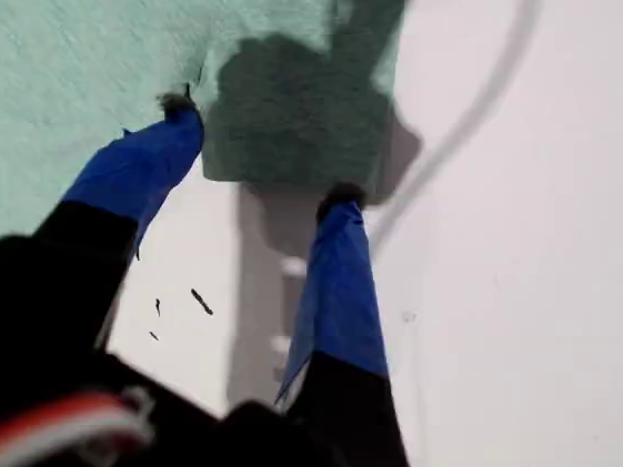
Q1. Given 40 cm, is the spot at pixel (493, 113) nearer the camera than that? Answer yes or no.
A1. Yes.

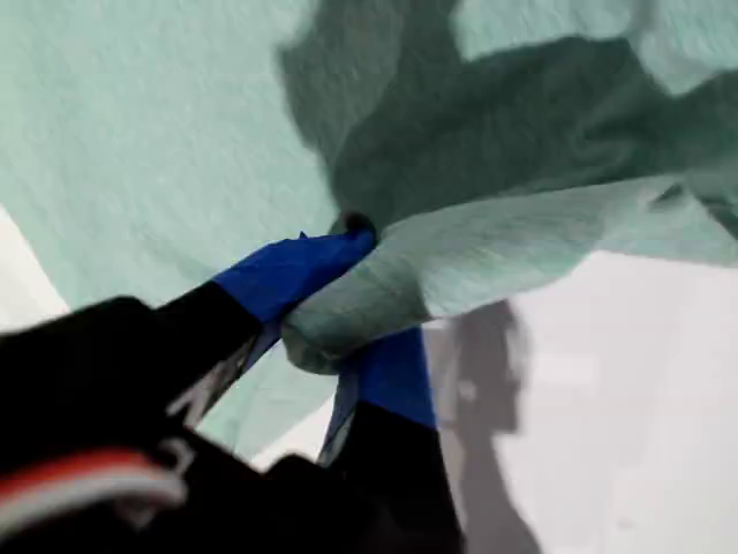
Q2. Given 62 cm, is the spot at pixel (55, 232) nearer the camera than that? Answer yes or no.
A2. Yes.

